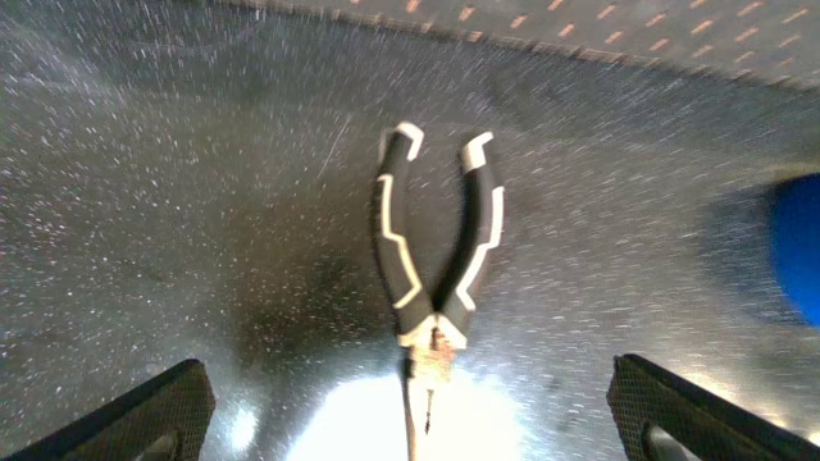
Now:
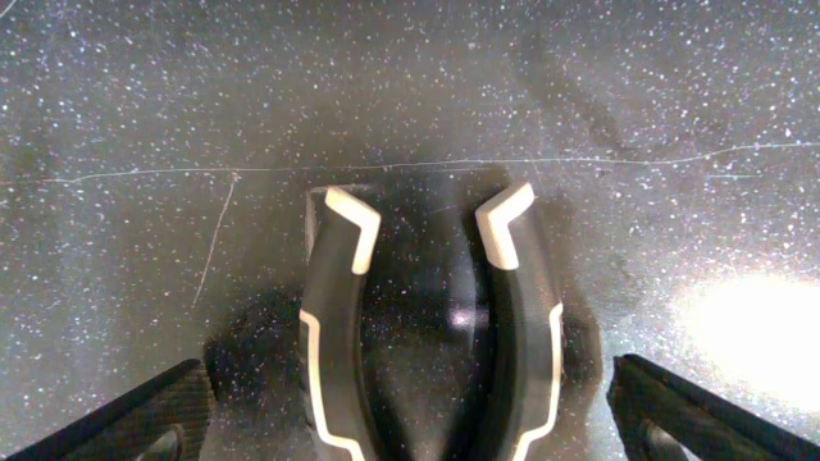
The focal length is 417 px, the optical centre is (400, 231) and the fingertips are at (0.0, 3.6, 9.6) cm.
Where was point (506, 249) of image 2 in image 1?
[477, 158]
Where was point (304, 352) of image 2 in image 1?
[380, 193]
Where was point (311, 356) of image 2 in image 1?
[385, 193]
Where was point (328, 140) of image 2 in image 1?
[395, 107]
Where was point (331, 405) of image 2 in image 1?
[393, 218]
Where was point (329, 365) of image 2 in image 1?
[394, 199]
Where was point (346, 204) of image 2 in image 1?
[409, 127]
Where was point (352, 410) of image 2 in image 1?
[402, 223]
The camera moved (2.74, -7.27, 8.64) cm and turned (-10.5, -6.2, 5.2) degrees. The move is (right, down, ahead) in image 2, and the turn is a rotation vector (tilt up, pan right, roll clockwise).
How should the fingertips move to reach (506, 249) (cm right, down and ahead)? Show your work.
Same point in image 1: (477, 158)
Lens distortion: small
Without the rotation = (477, 158) rotated by (10.5, 6.2, -5.2) degrees = (519, 63)
Disparity in y = 63 − 249 = -186 px
Pixels from centre = 63 − 231 = -168 px
Depth = (focal length × move down − pixels from centre × move ahead) / disparity = (417 × (-7.27) − (-168) × 8.64) / (-186) = (-3031.59 − (-1451.52)) / (-186) = -1580.07 / (-186) = 8.5 cm
Right of the camera = (x − centre x) × depth / focal length = (506 − 400) × 8.5 / 417 = 2.2 cm
Down from the camera = (y − centre y) × depth / focal length = (249 − 231) × 8.5 / 417 = 0.4 cm
Offset = (right, down, depth) − fingertips = (2.2, 0.4, 8.5) − (0.0, 3.6, 9.6) = (2.2, -3.2, -1.1) cm
Between the fingers? no
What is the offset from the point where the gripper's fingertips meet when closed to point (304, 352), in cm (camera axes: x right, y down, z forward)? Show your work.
Same point in image 1: (380, 193)
Lens distortion: small
Without the rotation = (380, 193) rotated by (10.5, 6.2, -5.2) degrees = (418, 114)
Disparity in y = 114 − 352 = -238 px
Pixels from centre = 114 − 231 = -117 px
Depth = (focal length × move down − pixels from centre × move ahead) / disparity = (417 × (-7.27) − (-117) × 8.64) / (-238) = (-3031.59 − (-1010.88)) / (-238) = -2020.71 / (-238) = 8.5 cm
Right of the camera = (x − centre x) × depth / focal length = (304 − 400) × 8.5 / 417 = -2.0 cm
Down from the camera = (y − centre y) × depth / focal length = (352 − 231) × 8.5 / 417 = 2.5 cm
Offset = (right, down, depth) − fingertips = (-2.0, 2.5, 8.5) − (0.0, 3.6, 9.6) = (-2.0, -1.1, -1.1) cm
Between the fingers? maybe
